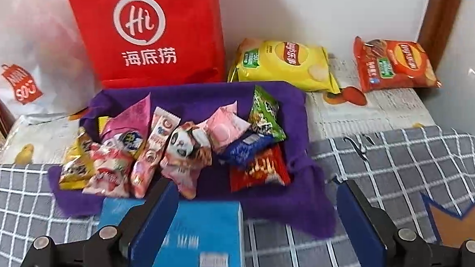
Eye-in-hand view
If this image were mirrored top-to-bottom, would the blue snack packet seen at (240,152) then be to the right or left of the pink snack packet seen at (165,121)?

right

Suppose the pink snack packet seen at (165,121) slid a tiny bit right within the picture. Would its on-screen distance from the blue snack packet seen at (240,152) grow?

no

